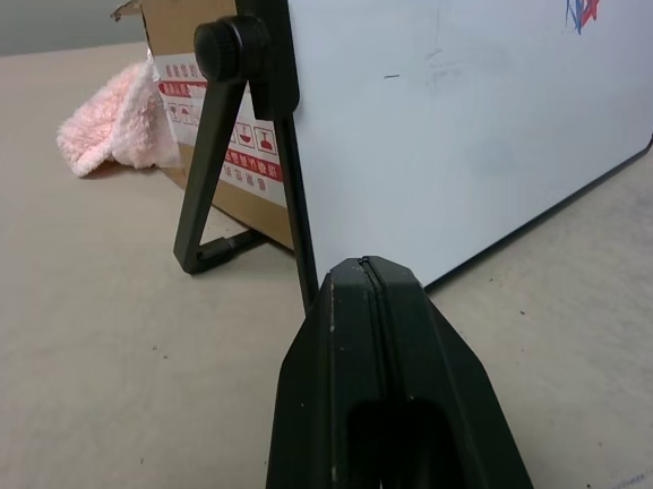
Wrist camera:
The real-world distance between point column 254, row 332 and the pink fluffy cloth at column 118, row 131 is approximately 17.6 cm.
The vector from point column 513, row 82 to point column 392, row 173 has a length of 7.0 cm.
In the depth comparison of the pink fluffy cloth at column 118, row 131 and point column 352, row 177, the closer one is point column 352, row 177.
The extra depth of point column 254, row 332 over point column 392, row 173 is 2.3 cm.
